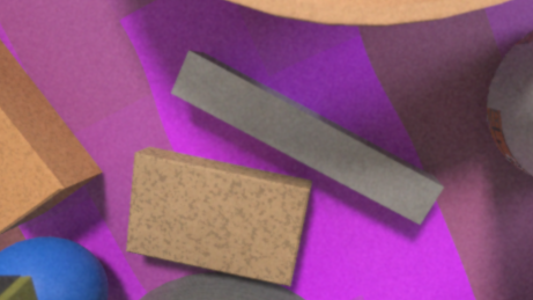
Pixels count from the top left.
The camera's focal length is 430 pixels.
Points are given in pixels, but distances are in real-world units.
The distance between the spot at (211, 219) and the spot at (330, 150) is 4.9 centimetres.
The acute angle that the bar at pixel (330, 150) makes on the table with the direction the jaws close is 28 deg.
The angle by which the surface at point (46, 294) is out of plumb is 41 deg.
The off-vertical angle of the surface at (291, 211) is 90 deg.
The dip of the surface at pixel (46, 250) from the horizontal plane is 81 deg.
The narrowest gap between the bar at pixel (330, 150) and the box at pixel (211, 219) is 0.8 centimetres.
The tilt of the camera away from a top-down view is 14 deg.
